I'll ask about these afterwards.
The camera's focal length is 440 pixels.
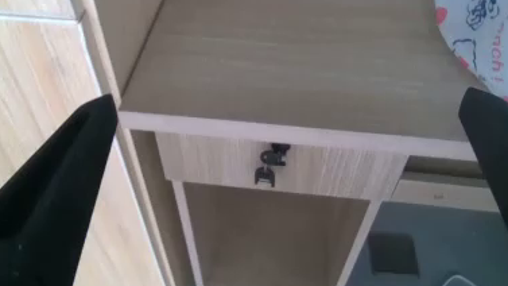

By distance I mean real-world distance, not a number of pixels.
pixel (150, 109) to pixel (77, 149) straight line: 0.359 m
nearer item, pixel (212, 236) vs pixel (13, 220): pixel (13, 220)
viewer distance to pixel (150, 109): 0.456 m
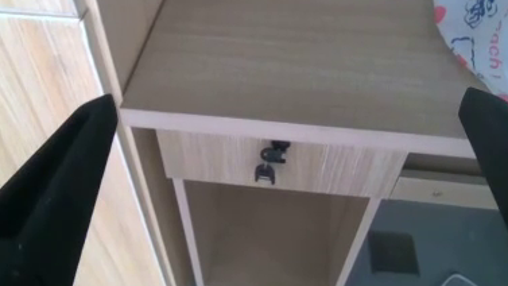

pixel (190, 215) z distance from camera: 0.663 m
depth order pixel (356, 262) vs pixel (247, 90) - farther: pixel (356, 262)
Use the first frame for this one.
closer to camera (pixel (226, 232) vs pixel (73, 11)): pixel (73, 11)
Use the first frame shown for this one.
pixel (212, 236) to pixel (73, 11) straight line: 0.601 m
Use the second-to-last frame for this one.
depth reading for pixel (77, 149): 0.104 m
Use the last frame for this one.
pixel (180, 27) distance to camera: 0.539 m
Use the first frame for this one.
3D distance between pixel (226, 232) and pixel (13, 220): 0.884 m
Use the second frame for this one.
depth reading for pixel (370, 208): 0.616 m
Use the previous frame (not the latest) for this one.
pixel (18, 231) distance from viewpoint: 0.088 m
